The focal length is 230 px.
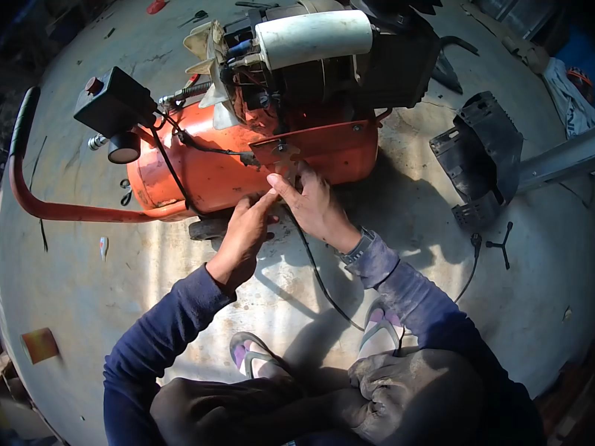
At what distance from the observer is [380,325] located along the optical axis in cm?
48.9

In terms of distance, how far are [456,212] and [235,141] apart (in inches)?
20.73

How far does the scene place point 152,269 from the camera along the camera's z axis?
0.585m

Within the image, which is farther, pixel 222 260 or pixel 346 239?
pixel 346 239

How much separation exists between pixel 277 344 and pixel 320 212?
423mm

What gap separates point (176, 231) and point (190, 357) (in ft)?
1.254

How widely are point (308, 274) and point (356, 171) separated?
11.19 inches

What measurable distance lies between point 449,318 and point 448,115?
66.6 centimetres

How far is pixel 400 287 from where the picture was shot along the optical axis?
278 millimetres

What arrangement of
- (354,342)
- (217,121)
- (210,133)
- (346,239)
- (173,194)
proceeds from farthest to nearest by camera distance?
(354,342) > (173,194) > (210,133) > (346,239) > (217,121)

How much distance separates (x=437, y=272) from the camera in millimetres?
539

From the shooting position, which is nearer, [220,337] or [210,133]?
[210,133]

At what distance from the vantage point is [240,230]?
0.252 metres

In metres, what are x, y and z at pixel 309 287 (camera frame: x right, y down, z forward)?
(0.029, 0.157, 0.548)

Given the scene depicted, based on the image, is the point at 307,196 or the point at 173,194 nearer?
the point at 307,196

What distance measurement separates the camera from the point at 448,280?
53.1cm

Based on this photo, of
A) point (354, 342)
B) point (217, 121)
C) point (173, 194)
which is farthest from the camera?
point (354, 342)

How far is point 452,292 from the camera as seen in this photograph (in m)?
0.523

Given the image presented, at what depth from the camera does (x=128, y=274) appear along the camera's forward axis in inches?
23.30

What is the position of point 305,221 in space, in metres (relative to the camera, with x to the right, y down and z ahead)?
(0.011, -0.002, 0.295)

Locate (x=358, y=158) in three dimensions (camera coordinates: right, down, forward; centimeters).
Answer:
(10.1, -10.7, 36.0)

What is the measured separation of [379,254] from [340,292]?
0.291 m

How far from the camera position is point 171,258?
584mm
